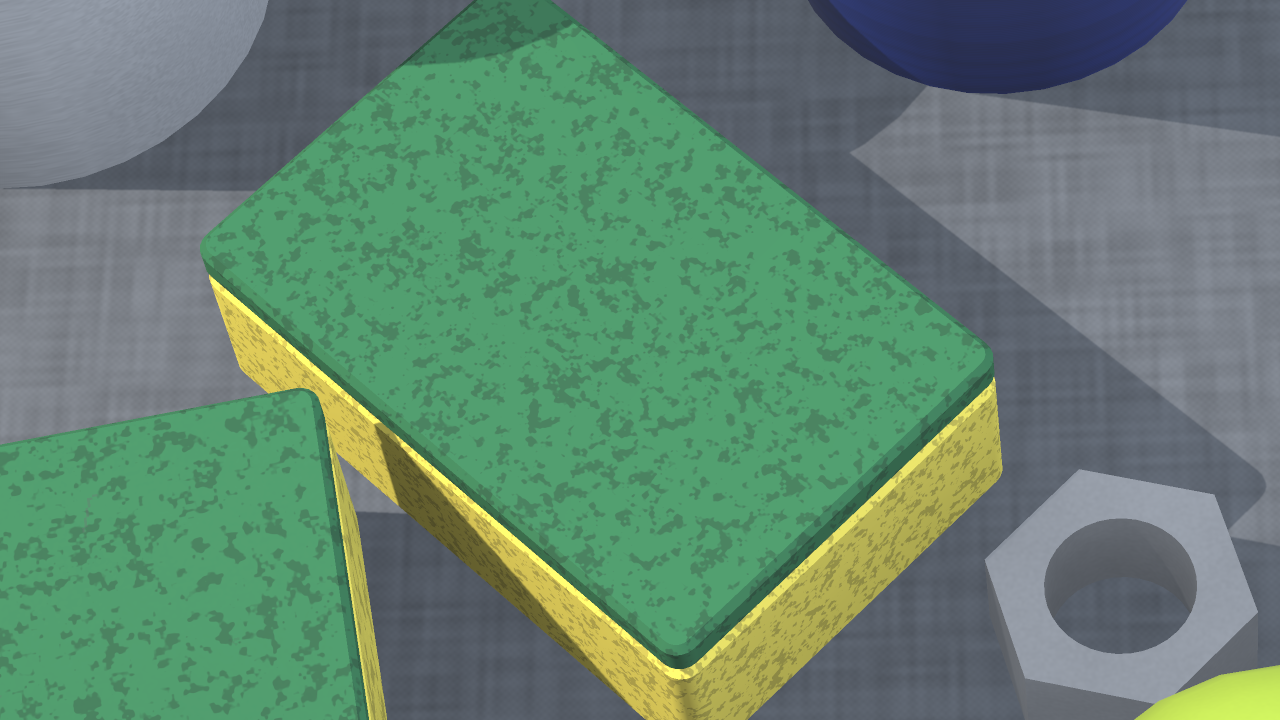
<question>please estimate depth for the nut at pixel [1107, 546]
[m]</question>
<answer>0.675 metres</answer>
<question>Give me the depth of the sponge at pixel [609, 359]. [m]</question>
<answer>0.669 metres</answer>
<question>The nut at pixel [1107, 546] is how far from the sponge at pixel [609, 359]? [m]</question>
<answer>0.072 metres</answer>
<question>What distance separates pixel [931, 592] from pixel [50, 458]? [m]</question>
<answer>0.121 metres</answer>
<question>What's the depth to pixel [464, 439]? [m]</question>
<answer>0.665 metres</answer>
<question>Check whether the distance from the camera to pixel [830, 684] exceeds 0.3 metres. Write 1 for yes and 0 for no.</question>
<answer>1</answer>
